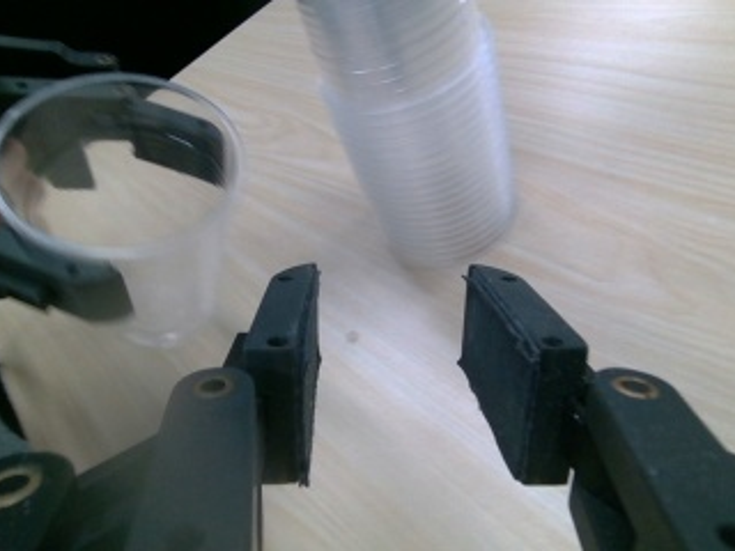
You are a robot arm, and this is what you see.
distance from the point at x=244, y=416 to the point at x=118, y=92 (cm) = 15.2
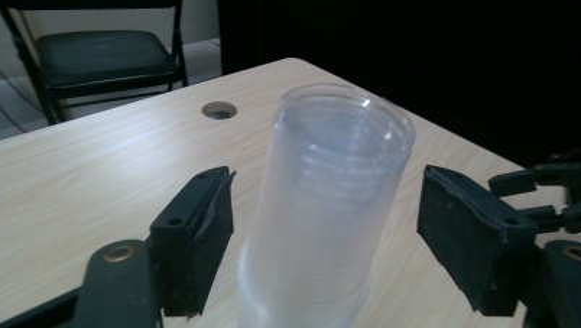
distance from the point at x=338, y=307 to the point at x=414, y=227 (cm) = 21.4
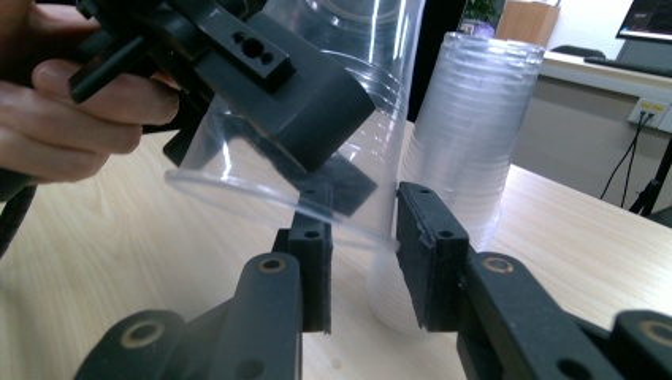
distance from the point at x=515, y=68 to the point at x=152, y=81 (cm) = 16.5
